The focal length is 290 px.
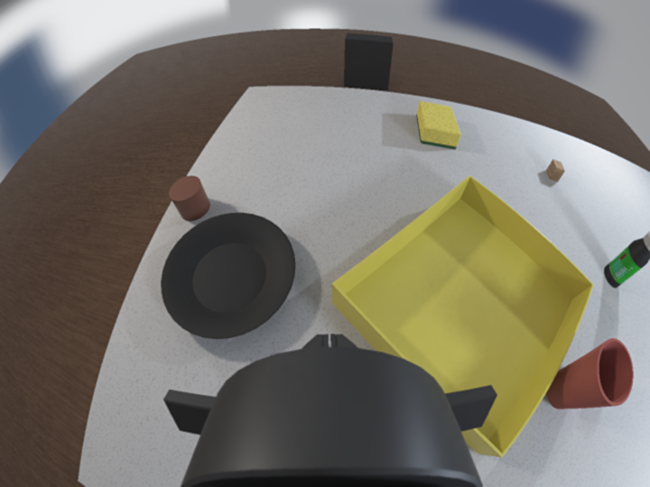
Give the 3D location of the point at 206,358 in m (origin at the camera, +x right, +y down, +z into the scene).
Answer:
(-0.127, 0.123, 0.271)

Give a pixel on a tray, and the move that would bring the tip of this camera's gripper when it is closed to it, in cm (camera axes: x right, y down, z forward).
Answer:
[471,305], offset (16.8, 2.9, 17.7)

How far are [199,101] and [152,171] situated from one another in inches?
37.25

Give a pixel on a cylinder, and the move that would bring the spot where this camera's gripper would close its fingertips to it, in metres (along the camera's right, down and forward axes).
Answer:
(190, 197), offset (-0.179, -0.102, 0.224)

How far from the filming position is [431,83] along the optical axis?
2302 mm

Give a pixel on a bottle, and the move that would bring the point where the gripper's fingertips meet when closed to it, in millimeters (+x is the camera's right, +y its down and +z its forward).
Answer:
[628, 261], offset (457, -14, 137)

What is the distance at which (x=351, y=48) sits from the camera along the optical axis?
1881mm

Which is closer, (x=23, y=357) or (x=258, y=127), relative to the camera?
(x=258, y=127)

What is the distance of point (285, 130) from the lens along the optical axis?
49.4 cm

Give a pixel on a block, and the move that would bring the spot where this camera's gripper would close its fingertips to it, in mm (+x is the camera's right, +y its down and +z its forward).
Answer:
(555, 170), offset (438, -181, 291)

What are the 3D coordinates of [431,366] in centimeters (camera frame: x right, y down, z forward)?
(10.9, 12.6, 26.1)

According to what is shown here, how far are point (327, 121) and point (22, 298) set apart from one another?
2126 millimetres

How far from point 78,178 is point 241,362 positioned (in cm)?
247.4

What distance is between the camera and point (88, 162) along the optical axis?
178.7 centimetres

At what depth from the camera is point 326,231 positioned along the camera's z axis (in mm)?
363

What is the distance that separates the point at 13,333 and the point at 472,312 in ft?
7.340

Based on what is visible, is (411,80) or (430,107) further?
(411,80)

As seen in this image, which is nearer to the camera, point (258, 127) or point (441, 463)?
point (441, 463)

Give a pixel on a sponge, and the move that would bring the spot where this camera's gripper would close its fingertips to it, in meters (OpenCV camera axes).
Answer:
[437, 125], offset (0.194, -0.248, 0.325)

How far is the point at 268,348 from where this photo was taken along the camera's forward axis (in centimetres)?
27.9

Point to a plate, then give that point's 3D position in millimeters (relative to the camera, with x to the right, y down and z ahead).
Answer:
(227,275), at (-114, 38, 324)

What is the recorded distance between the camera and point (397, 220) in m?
0.371

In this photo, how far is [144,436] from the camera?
0.707 feet
